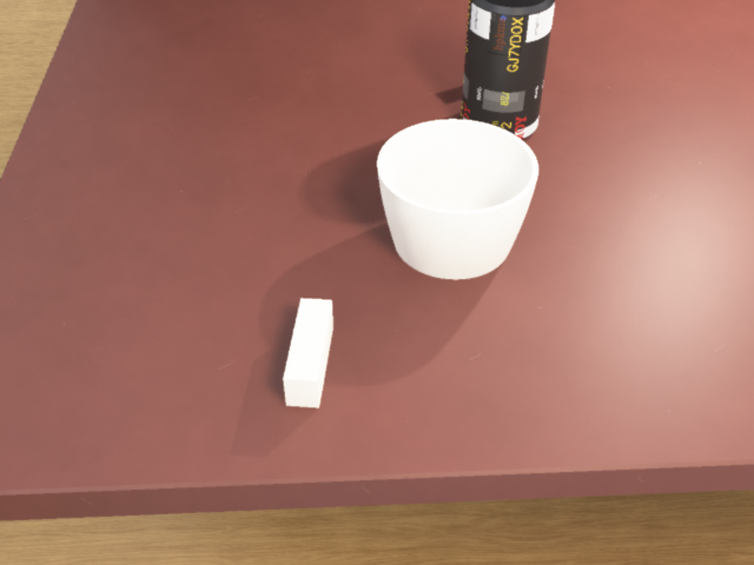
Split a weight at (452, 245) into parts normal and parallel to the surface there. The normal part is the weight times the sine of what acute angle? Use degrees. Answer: about 10°
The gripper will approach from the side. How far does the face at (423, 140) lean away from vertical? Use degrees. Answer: about 6°
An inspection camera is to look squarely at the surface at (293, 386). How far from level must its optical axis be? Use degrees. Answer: about 0°
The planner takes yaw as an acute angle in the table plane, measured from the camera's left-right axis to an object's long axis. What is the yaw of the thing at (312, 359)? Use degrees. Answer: about 85°
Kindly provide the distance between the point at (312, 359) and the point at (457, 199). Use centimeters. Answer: about 21.0 cm
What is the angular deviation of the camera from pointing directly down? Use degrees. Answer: about 47°
